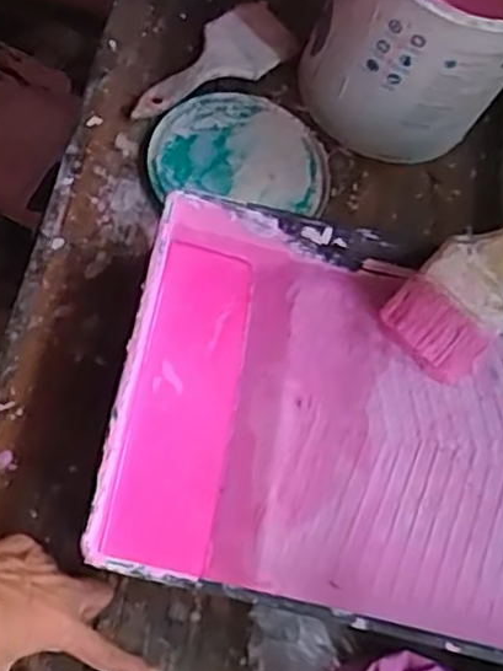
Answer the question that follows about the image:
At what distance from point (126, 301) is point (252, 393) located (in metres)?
0.12

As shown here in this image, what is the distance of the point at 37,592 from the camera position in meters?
0.48

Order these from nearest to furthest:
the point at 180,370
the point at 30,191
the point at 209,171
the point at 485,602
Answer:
1. the point at 485,602
2. the point at 180,370
3. the point at 209,171
4. the point at 30,191

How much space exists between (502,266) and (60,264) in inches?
13.26

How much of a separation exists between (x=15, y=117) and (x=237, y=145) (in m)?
0.98

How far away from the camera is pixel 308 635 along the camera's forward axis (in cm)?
56.4

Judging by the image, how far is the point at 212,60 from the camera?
2.427 feet

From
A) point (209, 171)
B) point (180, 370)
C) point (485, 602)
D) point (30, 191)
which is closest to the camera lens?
point (485, 602)

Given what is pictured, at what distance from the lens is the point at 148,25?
76.4 centimetres

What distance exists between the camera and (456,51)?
62.4 cm

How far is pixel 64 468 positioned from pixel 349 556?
0.20 metres

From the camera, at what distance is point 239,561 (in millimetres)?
564

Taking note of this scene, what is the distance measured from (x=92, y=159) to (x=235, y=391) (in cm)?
24.7

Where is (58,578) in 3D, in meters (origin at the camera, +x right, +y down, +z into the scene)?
(-0.120, 0.149, 0.498)

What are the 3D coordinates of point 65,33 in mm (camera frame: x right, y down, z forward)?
(-395, -647, 1618)

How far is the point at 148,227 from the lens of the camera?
0.67 meters

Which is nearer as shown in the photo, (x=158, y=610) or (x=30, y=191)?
(x=158, y=610)

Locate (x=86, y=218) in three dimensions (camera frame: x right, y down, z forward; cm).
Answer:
(-14.1, -10.1, 66.3)

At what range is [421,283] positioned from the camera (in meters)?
0.62

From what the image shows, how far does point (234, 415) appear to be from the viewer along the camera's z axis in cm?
60.3

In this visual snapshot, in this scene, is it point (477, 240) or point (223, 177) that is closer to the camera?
point (477, 240)

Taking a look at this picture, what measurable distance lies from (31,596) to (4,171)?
3.779ft

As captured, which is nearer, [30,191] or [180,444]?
[180,444]
